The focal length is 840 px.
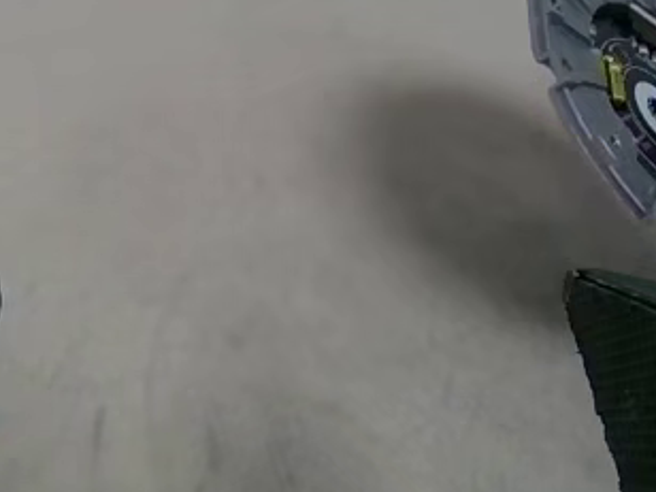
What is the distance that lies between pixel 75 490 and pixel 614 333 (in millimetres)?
91

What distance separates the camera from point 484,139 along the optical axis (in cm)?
24.6

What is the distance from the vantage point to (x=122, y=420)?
152 mm

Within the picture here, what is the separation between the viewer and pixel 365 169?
22.2 cm

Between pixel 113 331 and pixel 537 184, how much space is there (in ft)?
0.420

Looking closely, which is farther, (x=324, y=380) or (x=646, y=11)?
(x=646, y=11)

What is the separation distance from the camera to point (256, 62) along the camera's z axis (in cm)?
24.1

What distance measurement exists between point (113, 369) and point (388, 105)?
4.80 inches

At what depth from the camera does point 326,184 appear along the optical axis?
0.702ft

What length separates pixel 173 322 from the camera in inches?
6.72

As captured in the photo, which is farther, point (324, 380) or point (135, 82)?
point (135, 82)

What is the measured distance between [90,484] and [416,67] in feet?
0.552

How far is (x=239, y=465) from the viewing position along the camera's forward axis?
15.4cm

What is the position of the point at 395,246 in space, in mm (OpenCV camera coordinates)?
(15, 0, 206)

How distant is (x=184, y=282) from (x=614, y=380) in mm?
102

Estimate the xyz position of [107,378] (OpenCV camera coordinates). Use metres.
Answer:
(-0.042, 0.025, 0.157)

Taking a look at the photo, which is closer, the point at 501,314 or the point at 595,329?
the point at 595,329

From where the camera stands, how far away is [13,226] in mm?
173

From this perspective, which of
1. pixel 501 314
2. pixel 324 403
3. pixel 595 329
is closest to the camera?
pixel 595 329

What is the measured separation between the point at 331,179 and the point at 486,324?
2.06 inches

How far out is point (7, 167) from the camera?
184mm

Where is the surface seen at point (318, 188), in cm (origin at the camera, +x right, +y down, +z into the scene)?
(-0.3, -1.4, 21.2)

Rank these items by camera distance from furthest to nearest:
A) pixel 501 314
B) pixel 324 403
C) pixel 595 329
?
1. pixel 501 314
2. pixel 324 403
3. pixel 595 329
